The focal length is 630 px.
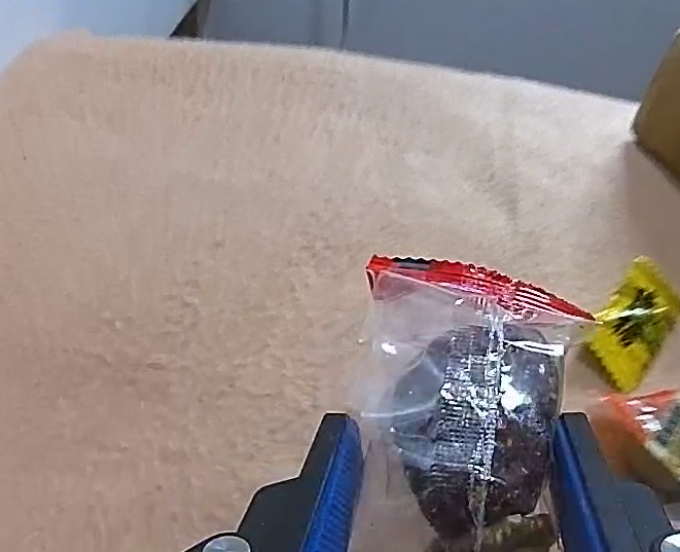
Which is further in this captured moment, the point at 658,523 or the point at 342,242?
the point at 342,242

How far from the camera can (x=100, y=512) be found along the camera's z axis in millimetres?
152

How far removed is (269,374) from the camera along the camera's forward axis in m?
0.18

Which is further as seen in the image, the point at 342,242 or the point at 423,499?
the point at 342,242

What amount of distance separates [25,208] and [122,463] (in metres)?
0.11

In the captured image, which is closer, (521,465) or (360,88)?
(521,465)

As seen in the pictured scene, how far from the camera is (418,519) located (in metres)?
0.11

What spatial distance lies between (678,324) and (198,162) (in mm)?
194

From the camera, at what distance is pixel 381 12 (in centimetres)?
69.0

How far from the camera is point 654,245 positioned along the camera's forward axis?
234mm

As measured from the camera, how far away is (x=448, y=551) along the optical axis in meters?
0.11

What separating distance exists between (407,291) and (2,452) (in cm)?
12.5

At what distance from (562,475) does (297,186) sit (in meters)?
0.16

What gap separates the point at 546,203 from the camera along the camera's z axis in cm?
24.5

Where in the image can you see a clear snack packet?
[472, 418]

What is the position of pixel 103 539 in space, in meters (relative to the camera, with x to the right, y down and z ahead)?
(-0.064, 0.067, 0.147)

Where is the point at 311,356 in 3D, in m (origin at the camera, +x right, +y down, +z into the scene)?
(-0.009, 0.024, 0.190)

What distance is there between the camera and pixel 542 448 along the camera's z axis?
4.26 inches
